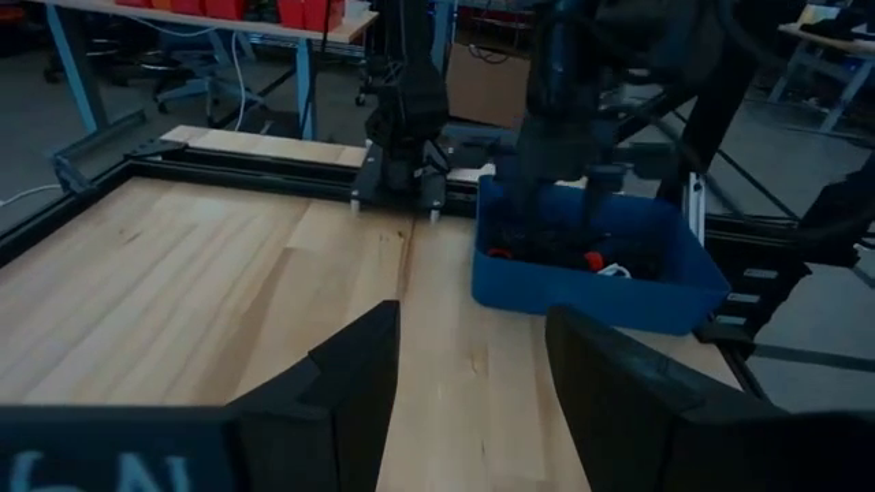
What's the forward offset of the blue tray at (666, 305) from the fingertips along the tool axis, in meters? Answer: 0.296
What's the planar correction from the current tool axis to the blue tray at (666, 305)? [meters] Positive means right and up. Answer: (0.213, -0.145)
